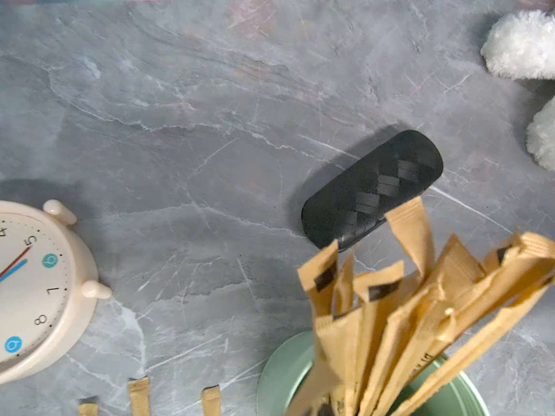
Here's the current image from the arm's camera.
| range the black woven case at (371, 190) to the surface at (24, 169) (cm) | 30.8 |
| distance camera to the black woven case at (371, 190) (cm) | 29.5 |
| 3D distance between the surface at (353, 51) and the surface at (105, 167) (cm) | 29.5 |
